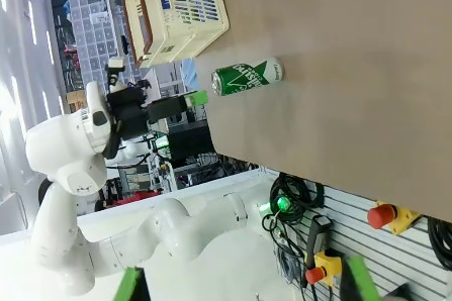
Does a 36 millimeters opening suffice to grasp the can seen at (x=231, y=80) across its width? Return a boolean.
False
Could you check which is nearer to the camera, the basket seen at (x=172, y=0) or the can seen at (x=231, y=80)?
The can is in front.
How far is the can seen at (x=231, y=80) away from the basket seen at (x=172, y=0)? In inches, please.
Roughly 12.1 inches.
